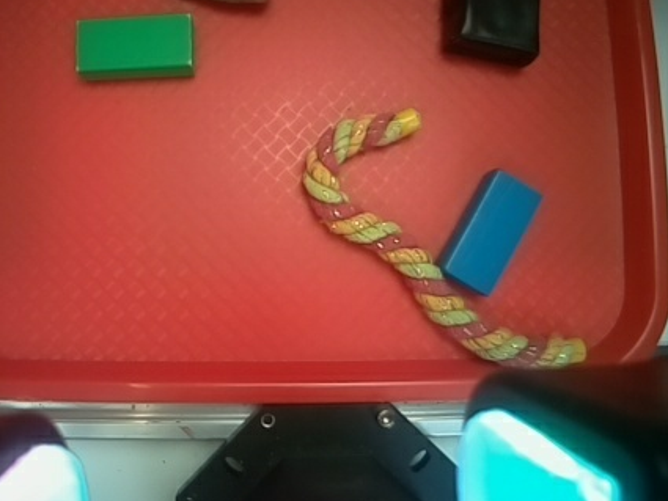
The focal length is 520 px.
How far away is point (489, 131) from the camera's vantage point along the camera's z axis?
28.6cm

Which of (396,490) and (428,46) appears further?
(428,46)

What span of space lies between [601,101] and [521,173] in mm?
65

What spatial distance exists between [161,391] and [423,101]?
202mm

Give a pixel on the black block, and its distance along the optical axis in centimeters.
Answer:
[494,16], 26.5 centimeters

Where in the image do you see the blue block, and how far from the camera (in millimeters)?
(494,231), 265 millimeters

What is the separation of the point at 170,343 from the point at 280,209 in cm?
8.9

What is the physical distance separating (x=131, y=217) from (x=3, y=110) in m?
0.090

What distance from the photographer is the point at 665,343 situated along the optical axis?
0.300m

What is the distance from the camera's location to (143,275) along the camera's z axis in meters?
0.257

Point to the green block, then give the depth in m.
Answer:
(135, 49), 0.254 m

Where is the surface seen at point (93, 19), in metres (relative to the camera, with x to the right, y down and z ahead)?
(-0.124, -0.121, 0.252)

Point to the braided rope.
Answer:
(384,231)

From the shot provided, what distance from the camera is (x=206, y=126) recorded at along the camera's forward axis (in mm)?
266

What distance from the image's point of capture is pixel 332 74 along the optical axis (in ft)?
0.905

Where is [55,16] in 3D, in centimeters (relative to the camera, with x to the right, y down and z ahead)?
(-14.9, -12.7, 25.7)

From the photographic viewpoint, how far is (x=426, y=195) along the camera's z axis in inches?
10.97

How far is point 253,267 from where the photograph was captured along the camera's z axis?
0.265 m

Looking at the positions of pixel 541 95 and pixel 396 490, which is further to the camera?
pixel 541 95

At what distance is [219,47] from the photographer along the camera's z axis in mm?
269
